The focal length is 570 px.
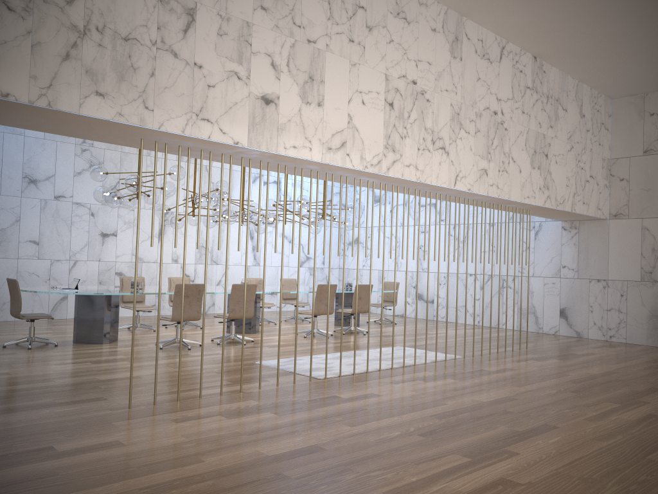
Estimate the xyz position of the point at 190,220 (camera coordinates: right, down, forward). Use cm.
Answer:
(-261, -49, 1074)

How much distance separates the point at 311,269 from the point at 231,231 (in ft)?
9.72

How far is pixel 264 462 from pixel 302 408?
1.49 m

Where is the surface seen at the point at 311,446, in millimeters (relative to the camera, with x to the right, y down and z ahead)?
(-132, 1491, 4272)

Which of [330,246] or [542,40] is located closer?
[330,246]

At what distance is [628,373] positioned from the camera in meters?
7.93

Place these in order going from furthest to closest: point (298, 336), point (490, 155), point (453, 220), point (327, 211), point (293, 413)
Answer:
point (327, 211) → point (453, 220) → point (298, 336) → point (490, 155) → point (293, 413)

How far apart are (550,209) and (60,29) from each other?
850 centimetres

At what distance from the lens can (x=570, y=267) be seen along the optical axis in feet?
40.4

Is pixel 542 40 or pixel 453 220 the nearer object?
pixel 542 40

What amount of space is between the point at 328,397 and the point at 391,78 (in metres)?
3.97

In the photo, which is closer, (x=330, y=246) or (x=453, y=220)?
(x=330, y=246)

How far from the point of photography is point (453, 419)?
519cm

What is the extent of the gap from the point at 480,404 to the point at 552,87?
259 inches

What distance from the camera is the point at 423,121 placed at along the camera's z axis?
7581mm

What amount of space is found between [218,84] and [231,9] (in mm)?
771

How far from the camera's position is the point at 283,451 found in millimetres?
4133

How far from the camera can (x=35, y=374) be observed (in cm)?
644

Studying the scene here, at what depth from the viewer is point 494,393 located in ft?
20.8

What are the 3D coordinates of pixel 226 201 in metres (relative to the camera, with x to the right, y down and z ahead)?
(-1.85, -0.83, 10.31)

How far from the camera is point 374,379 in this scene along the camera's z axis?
6.84 m

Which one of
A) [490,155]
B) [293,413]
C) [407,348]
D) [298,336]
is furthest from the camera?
[298,336]

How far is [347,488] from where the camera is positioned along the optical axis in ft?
11.4
